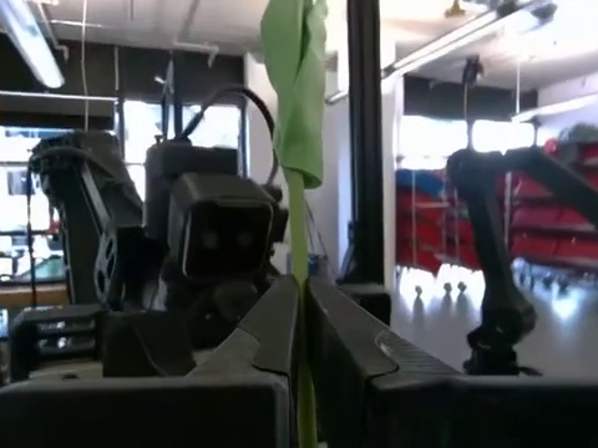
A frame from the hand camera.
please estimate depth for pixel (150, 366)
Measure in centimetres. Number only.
14.6
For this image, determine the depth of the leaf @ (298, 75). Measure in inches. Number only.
4.2
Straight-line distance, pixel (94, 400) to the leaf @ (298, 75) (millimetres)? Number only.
92
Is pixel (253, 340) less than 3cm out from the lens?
no
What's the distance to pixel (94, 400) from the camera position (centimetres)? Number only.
3.4
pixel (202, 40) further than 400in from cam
no
